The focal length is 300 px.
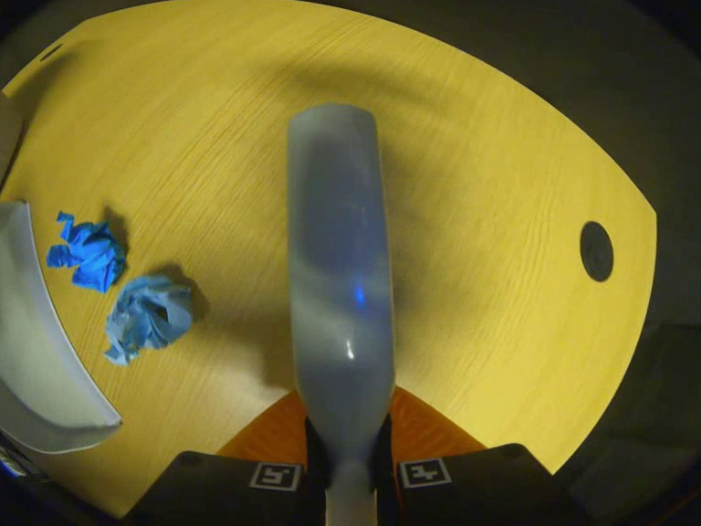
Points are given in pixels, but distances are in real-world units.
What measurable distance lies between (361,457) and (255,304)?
114mm

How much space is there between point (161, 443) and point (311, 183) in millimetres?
242

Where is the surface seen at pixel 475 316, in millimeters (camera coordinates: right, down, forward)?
(83, 40, 179)

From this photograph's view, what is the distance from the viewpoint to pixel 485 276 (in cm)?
18.1

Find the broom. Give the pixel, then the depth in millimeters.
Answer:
(340, 295), 91 millimeters

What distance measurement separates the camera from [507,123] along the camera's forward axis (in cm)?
19.3

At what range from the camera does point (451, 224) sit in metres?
0.181

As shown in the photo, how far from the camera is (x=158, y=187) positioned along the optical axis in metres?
0.162

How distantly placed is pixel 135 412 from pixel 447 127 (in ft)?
1.122

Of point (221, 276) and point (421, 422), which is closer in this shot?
point (421, 422)

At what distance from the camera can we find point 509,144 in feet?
0.626

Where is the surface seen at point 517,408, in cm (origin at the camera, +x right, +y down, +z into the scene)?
(13.7, 13.3, 18.1)

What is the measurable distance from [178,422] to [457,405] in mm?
203

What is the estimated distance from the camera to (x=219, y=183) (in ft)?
0.549

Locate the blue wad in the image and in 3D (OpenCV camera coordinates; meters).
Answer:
[88, 253], at (-0.159, -0.007, 0.125)

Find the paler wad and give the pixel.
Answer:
(149, 316)

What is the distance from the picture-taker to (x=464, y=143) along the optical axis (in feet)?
0.612

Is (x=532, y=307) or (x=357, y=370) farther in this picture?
(x=532, y=307)

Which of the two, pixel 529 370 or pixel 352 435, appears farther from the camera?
pixel 529 370

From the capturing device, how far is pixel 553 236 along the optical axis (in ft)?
0.622
